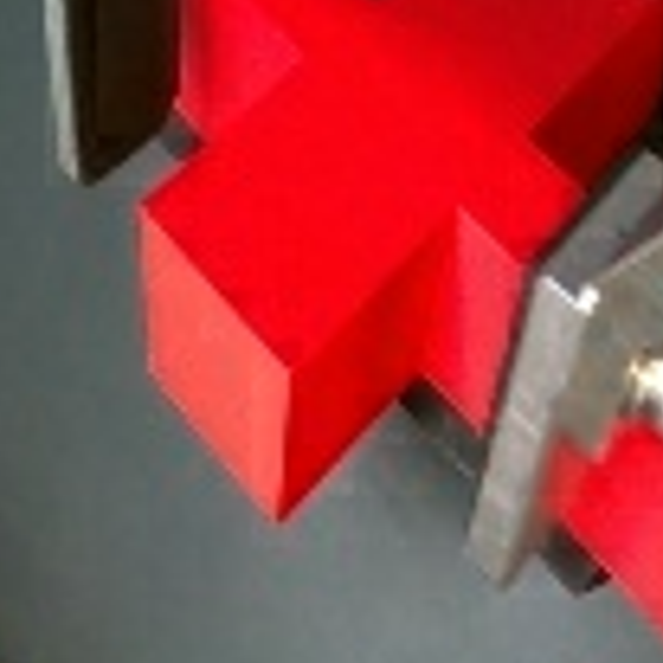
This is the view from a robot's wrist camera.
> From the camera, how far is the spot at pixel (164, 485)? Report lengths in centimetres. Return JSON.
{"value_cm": 24.4}
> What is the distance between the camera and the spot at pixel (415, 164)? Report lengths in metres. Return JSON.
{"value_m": 0.151}
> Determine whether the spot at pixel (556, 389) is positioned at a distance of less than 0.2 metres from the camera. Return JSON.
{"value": true}
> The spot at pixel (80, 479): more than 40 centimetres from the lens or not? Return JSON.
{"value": false}
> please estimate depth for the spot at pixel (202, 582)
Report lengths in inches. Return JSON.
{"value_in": 9.3}
